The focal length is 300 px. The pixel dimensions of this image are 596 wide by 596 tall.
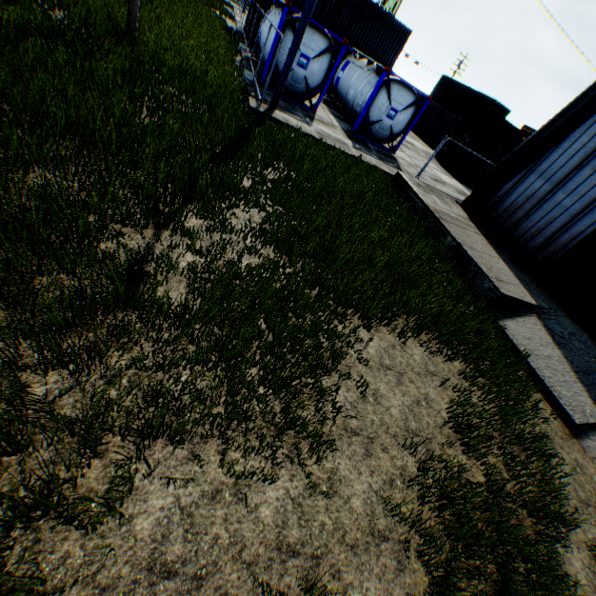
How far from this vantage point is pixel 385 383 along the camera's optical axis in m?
4.51

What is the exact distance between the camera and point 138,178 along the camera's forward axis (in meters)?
4.67

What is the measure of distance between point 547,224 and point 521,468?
9.15 metres

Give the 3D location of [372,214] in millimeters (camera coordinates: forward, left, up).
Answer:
(8358, -2039, 2283)

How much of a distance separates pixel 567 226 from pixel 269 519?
38.8 ft

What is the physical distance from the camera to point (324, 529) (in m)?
2.82

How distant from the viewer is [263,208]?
6124mm

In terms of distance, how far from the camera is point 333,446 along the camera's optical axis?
3441 mm

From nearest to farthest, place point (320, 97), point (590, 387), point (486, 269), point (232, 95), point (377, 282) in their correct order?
point (377, 282)
point (590, 387)
point (486, 269)
point (232, 95)
point (320, 97)

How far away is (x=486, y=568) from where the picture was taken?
10.2ft

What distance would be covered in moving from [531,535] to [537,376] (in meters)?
4.27

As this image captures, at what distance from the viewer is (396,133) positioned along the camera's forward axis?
16.5 meters

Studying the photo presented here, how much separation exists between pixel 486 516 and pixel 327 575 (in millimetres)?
2242

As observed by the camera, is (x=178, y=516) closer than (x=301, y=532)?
Yes

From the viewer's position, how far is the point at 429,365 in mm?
5325

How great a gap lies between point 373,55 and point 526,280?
25.6 metres

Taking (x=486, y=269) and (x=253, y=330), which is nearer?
(x=253, y=330)

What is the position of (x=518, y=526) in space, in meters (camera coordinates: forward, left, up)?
(3.60, -2.59, -2.69)

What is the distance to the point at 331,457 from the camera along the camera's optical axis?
3.34m

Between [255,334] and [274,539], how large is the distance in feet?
6.30

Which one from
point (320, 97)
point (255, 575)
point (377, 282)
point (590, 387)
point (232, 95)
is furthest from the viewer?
point (320, 97)

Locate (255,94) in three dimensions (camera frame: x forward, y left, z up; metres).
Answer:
(12.31, 1.72, 8.22)

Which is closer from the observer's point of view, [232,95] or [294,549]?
[294,549]
